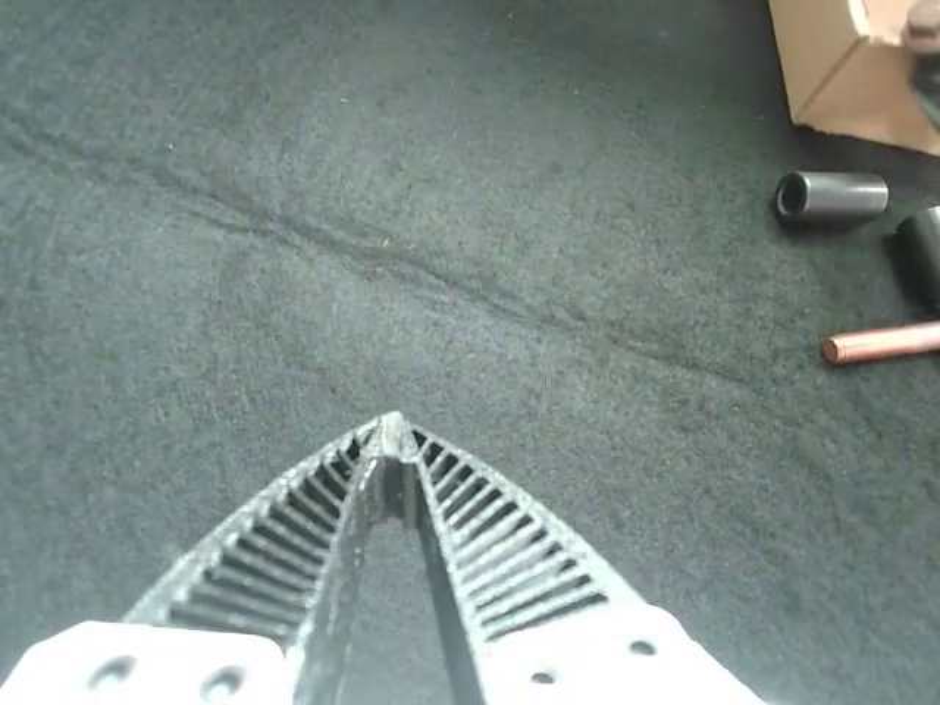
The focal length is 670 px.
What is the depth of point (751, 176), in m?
0.236
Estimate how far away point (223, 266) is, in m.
0.181
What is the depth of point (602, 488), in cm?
17.7
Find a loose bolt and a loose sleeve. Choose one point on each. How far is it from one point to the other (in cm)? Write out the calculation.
Loose bolt: at (881, 345), depth ≈ 20.9 cm
Loose sleeve: at (833, 196), depth ≈ 22.1 cm
Difference across the image ≈ 5.0 cm
Depth difference = 22.1 - 20.9 = 1.2 cm
Straight-line distance = sqrt(difference across the image^2 + depth difference^2) = sqrt(5.0^2 + 1.2^2) = 5.1 cm
